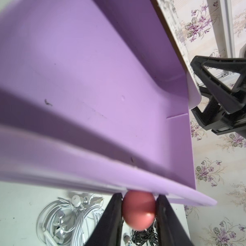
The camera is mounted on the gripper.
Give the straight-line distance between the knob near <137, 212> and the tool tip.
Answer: 0.011 m, roughly.
